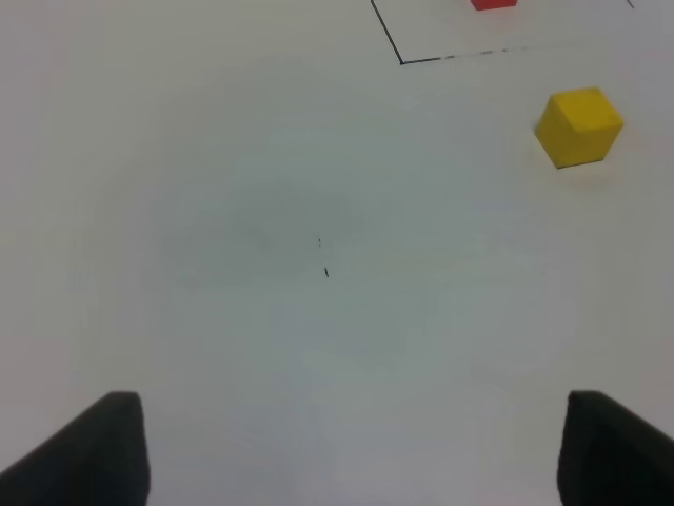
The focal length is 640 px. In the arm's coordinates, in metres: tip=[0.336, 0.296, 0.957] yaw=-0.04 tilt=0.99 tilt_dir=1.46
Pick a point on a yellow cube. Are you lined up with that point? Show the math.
Yellow cube: pixel (579, 127)
Where the gripper would land if it went straight down: below the image
Offset right in the image: about 0.183 m
Offset up in the image: about 0.276 m
Image right, in the arm's axes = (cos(yaw), sin(yaw)) = (cos(-0.04), sin(-0.04)) = (0.999, -0.040)
Image up, in the arm's axes = (-sin(yaw), cos(yaw)) = (0.040, 0.999)
Move = offset right * image right + offset up * image up = 0.183 * (0.999, -0.040) + 0.276 * (0.040, 0.999) = (0.194, 0.268) m
Target = tip + move = (0.336, 0.296) + (0.194, 0.268) = (0.530, 0.564) m
Distance to move = sqrt(0.194^2 + 0.268^2) = 0.331 m
Lined up (within 0.02 m)? 0.331 >= 0.02, so no
